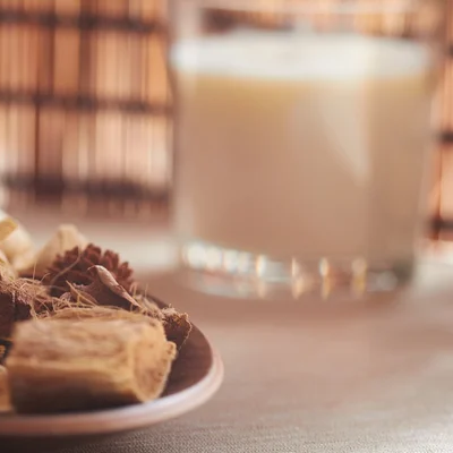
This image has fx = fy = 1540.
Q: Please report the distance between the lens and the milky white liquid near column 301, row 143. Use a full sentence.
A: In this image, the depth of the milky white liquid near column 301, row 143 is roughly 47.1 cm.
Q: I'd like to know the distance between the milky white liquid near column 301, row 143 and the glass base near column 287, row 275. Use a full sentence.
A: The distance of the milky white liquid near column 301, row 143 from the glass base near column 287, row 275 is about 4.1 cm.
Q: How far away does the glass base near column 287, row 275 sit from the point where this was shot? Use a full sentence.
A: Measured from the camera, the glass base near column 287, row 275 is 47.1 cm away.
